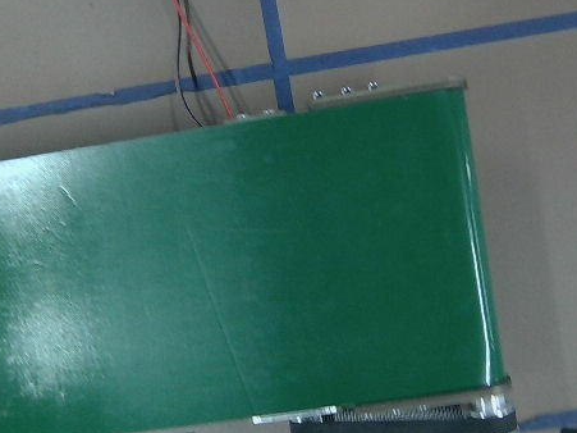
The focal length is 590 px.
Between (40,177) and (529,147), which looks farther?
(529,147)

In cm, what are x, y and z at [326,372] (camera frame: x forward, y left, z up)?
(30.0, -2.0, -7.9)

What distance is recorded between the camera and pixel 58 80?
0.391 metres

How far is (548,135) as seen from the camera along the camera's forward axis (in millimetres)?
354

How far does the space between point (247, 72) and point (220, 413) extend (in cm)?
20.4

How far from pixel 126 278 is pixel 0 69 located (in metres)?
0.180

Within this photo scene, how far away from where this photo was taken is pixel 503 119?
0.358 metres

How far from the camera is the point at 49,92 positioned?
1.287 ft

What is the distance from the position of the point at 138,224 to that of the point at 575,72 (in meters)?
0.272

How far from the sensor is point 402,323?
0.969 ft

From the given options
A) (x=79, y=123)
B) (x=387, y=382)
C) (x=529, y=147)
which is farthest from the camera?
(x=79, y=123)

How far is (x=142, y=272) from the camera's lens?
1.031 ft

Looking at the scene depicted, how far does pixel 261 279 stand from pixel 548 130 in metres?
0.199

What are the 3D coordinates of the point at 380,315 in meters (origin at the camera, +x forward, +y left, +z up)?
(0.297, -0.047, -0.050)

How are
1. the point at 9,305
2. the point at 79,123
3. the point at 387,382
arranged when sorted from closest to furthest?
the point at 387,382, the point at 9,305, the point at 79,123

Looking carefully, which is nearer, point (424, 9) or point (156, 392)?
point (156, 392)

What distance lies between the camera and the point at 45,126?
393 mm

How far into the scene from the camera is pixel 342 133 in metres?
0.300

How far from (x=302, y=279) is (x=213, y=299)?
48mm

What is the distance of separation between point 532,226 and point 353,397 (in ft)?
0.516

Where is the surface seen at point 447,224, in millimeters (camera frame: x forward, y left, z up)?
(293, -80, -4)

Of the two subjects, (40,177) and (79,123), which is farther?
(79,123)

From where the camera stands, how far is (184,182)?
311 mm
